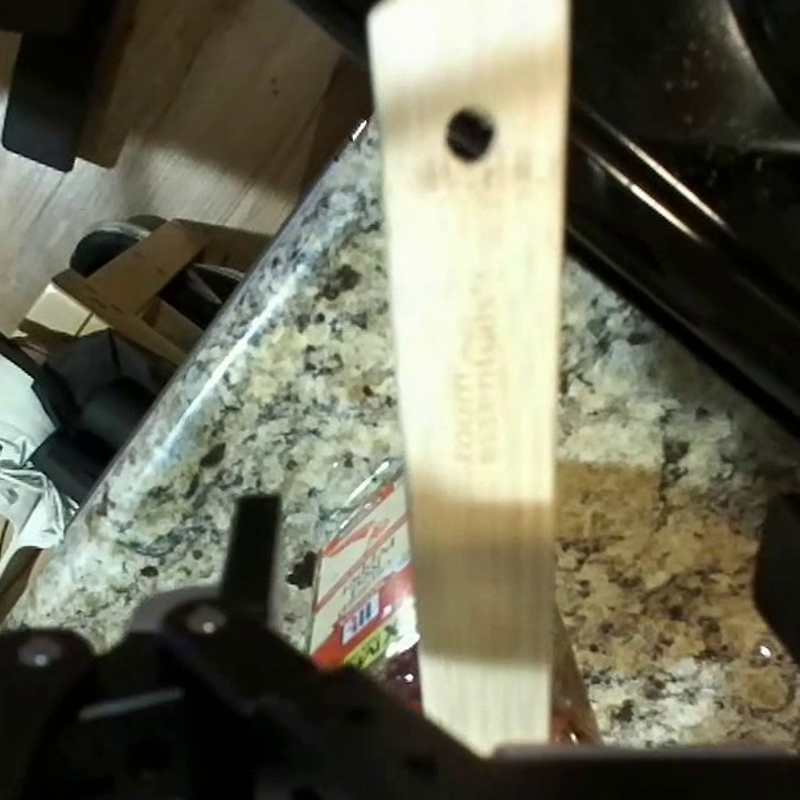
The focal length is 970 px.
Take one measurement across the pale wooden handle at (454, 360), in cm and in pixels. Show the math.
Real span ≈ 2.3 cm
Edges: (397, 360), (557, 360)
Apparent span = 557 - 397 = 160 px
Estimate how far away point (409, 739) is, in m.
0.089
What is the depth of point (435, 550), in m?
0.156
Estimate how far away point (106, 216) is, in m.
1.128
